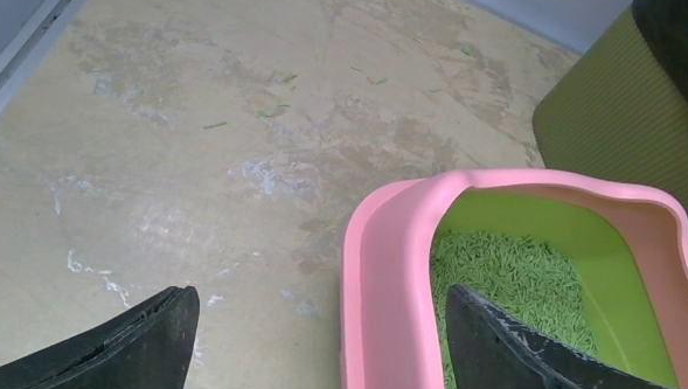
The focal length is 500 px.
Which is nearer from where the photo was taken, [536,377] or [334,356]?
[536,377]

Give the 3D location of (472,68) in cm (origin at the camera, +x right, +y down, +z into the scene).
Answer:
(15.0, -14.7, 59.0)

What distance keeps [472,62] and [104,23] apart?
1.294 ft

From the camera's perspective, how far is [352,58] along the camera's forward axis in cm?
54.1

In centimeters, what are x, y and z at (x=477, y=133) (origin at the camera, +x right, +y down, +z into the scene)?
(14.5, -6.6, 54.9)

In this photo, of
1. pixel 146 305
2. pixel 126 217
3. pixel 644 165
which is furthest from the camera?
pixel 644 165

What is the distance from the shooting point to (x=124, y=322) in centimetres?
10.6

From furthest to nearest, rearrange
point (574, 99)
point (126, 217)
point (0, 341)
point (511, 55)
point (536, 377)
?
point (511, 55), point (574, 99), point (126, 217), point (0, 341), point (536, 377)

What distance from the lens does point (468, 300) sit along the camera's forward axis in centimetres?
12.5

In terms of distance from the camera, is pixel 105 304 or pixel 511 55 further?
pixel 511 55

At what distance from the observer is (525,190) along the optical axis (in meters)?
0.355

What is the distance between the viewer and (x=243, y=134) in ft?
1.518

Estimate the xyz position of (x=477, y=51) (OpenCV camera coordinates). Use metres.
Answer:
(0.160, -0.170, 0.606)

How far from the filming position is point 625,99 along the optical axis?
0.450 m

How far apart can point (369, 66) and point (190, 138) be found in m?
0.210

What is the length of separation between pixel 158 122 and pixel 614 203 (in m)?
0.380

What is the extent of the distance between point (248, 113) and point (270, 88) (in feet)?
0.128

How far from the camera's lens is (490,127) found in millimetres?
558

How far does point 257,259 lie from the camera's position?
1.364ft

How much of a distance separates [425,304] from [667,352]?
0.820 ft

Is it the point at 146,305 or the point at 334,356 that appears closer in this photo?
the point at 146,305

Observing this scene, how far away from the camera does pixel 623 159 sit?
18.19 inches

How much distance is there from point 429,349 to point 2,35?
1.512 ft
